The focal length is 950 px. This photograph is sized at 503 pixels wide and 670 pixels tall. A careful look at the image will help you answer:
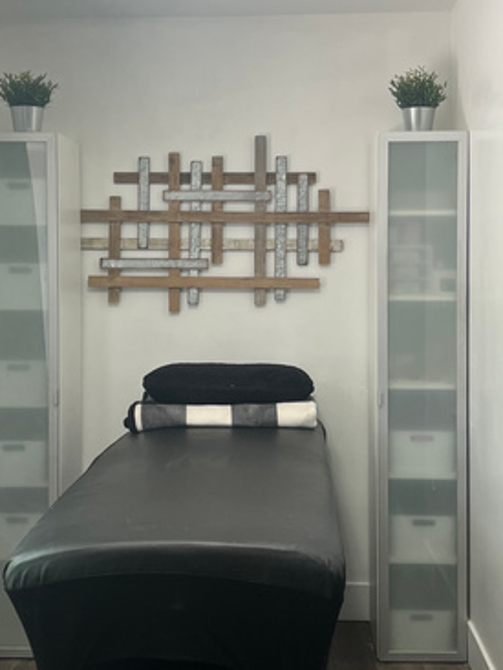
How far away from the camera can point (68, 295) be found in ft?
12.5

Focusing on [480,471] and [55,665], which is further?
[480,471]

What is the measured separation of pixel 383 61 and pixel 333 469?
67.2 inches

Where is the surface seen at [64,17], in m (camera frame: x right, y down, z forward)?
(-0.78, -1.33, 3.94)

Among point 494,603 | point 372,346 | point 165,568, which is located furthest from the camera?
point 372,346

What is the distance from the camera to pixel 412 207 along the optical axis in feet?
11.6

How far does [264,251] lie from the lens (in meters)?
3.96

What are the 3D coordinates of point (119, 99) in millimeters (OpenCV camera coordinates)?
(-553, -990, 3979)

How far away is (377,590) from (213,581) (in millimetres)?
1789

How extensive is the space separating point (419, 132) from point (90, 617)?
2.22m

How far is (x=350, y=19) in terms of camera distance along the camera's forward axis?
3901 millimetres

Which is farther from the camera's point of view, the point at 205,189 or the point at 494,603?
the point at 205,189

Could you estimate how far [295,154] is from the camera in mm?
3956

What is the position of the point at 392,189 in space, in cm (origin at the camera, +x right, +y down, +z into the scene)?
(53, -55, 355)

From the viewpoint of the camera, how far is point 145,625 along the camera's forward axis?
204cm

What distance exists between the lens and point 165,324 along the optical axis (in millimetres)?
4018

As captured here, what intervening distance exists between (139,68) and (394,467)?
1.94 meters

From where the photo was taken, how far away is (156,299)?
4017 mm

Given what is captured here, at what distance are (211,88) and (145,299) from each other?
3.04 ft

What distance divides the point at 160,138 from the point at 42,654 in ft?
7.97

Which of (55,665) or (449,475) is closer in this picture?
(55,665)

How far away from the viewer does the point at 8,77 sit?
3.71 metres

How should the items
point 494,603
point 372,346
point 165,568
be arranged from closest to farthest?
point 165,568
point 494,603
point 372,346
